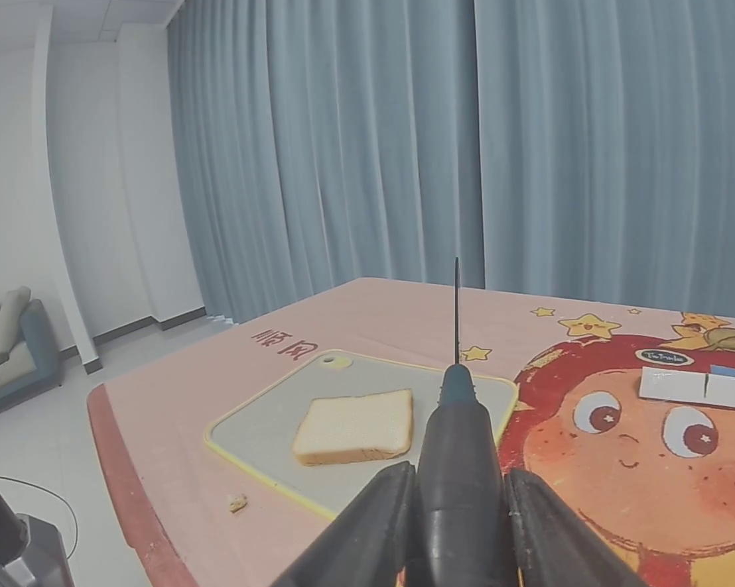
- camera to pixel (410, 117) distance pls
Answer in centimeters. Roughly is fine. Answer in JSON.
- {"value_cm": 114}
- Let me know the depth of pixel (146, 283). Answer in centimeters. Roughly is fine. Answer in JSON.
- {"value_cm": 324}
- Quick one: depth of pixel (306, 182)? Answer in centimeters. Roughly is fine. Answer in JSON.
- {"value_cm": 172}
- Straight-line distance, pixel (443, 230) to pixel (146, 283)? Answer in centimeters. Roughly is fine. Answer in JSON.
- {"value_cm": 318}
